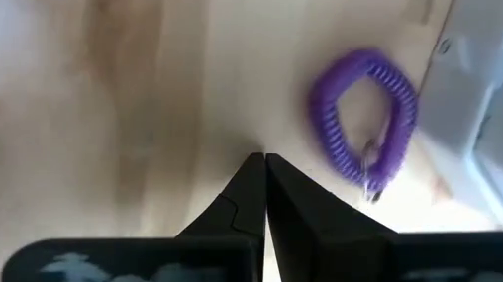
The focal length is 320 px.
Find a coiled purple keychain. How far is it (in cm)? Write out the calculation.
Position in the image: (364, 62)
Endpoints: (328, 158), (407, 79)
Span in the image = √((407 - 328)² + (158 - 79)²) = 112 px
Physical span ≈ 4.2 cm
Depth = focal length × physical span / span in the image = 320 × 4.2 / 112 = 12.0 cm
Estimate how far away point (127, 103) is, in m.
0.088
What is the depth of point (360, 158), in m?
0.127
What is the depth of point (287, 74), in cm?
10.6
